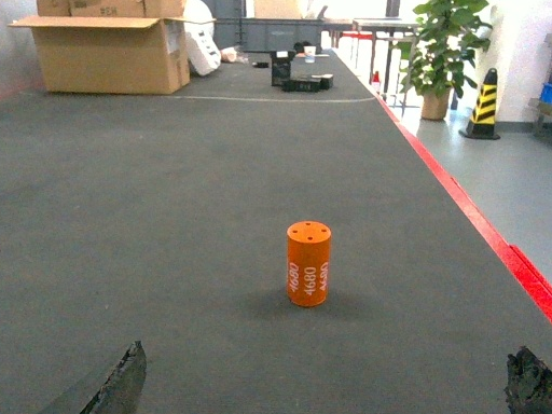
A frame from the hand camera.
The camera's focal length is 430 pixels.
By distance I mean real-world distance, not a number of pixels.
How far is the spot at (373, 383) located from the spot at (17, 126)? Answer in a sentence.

The 3D distance between the spot at (373, 383) and the spot at (17, 126) comes to 45.8 in.

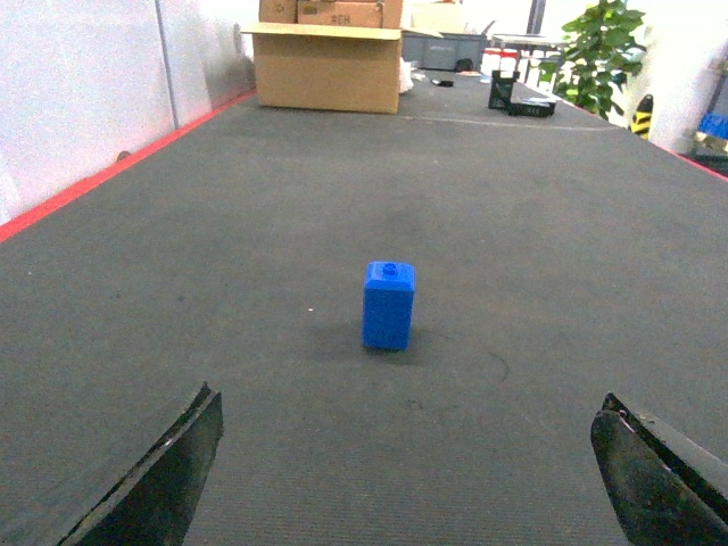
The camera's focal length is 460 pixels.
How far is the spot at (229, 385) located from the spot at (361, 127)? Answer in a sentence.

The 3D distance between the spot at (229, 385) and the spot at (361, 127) comes to 40.8 in.

